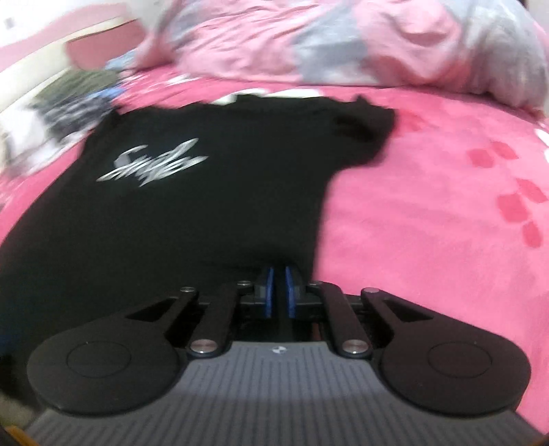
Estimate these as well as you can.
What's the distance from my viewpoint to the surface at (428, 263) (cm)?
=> 14.2 cm.
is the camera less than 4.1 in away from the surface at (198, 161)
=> No.
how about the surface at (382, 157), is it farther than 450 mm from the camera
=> No.
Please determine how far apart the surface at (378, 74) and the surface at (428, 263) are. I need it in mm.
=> 351 mm.
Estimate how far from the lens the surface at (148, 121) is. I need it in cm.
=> 38.9 cm.
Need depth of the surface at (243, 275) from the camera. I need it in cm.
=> 13.9 cm.
